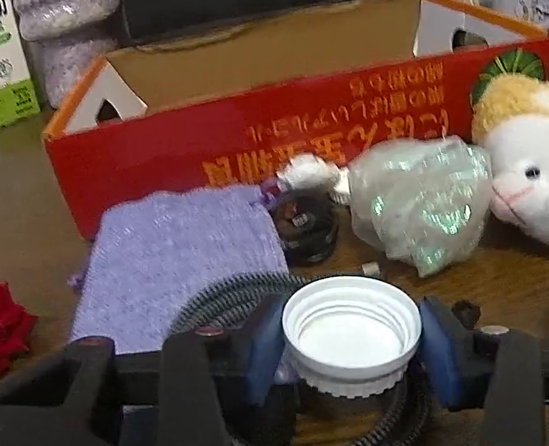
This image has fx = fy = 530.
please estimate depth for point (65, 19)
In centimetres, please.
55.4 cm
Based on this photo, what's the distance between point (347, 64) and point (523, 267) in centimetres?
33.8 cm
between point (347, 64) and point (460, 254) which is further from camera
point (347, 64)
